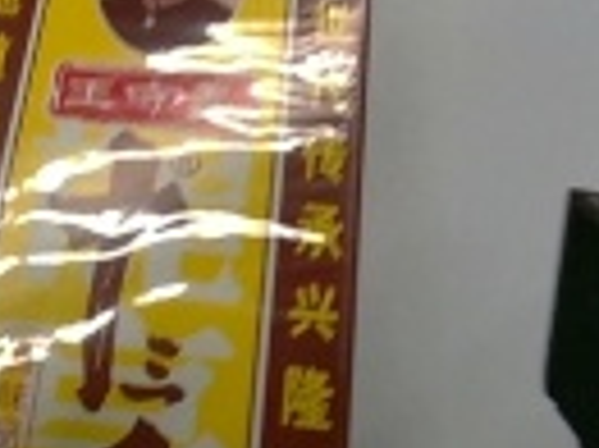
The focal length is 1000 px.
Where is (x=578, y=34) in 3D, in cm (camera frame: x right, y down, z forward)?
(4.7, -3.3, 17.6)

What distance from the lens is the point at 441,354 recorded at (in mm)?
152

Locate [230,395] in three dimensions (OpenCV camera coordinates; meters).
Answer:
(-0.009, 0.021, 0.120)

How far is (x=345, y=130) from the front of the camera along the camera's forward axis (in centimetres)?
13.6

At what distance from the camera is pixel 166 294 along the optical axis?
124mm

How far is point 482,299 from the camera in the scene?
0.156 meters

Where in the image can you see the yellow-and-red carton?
(166,235)

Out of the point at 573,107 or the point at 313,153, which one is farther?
the point at 573,107

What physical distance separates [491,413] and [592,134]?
0.051 metres

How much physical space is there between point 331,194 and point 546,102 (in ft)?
0.183

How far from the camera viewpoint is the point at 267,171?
0.433 feet

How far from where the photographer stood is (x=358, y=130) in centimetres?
13.6

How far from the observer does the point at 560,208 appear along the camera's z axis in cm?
16.3

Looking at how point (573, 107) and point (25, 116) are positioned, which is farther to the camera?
point (573, 107)

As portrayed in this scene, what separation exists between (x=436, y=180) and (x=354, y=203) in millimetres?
35

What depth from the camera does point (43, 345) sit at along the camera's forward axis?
12.0 cm

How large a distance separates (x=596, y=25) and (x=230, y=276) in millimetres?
89
